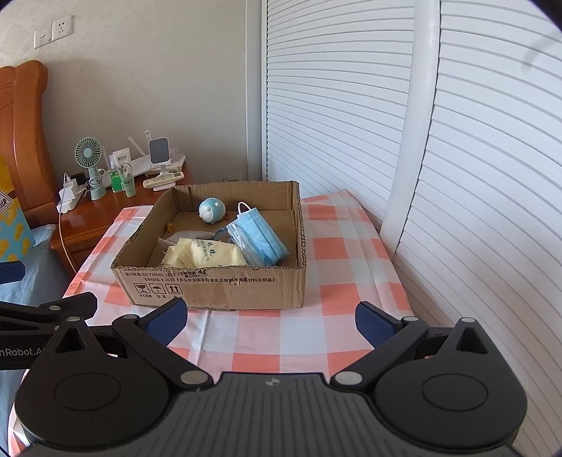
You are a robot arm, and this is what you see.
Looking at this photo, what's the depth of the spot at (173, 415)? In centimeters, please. ~4.5 cm
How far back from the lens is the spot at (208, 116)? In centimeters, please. ~92.8 cm
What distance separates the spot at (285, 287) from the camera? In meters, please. ~0.300 m
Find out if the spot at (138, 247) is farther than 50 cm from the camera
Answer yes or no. no
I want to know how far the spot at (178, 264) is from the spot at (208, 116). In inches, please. ~31.1 in
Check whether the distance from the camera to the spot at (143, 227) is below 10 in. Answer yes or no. no
